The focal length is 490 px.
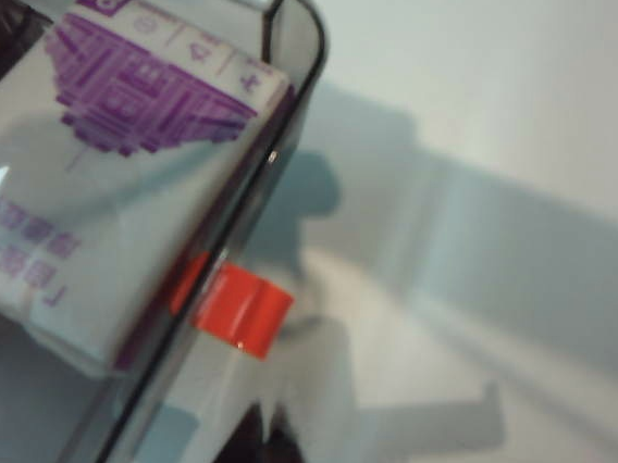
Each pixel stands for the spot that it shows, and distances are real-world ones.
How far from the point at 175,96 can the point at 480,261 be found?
13.8 cm

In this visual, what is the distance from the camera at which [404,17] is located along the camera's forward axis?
0.23m

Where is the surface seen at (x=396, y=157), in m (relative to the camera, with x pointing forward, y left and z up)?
(0.209, -0.037, 0.032)

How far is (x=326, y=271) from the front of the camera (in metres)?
0.19

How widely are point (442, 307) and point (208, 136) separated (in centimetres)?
12.0

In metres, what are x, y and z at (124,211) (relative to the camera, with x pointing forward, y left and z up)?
(0.102, 0.038, 0.004)

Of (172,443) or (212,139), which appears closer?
(212,139)

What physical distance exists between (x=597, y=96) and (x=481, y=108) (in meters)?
0.06

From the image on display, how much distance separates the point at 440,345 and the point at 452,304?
0.054 ft

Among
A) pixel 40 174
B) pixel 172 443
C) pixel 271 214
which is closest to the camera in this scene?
pixel 40 174

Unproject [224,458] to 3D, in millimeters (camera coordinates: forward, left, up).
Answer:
(81, 14, -37)

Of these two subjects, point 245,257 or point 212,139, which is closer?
point 212,139

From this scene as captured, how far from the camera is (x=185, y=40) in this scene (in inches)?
4.52

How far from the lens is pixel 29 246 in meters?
0.10

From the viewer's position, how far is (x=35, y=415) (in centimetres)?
16.2

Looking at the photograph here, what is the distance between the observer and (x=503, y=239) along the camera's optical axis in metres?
0.20

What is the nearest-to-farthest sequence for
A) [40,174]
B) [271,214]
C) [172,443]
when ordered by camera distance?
[40,174]
[172,443]
[271,214]

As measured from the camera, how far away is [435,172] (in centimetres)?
20.8

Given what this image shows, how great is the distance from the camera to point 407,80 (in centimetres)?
22.1

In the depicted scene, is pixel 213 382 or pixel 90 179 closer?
pixel 90 179

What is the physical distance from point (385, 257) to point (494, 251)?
1.79 inches

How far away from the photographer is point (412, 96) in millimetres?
219
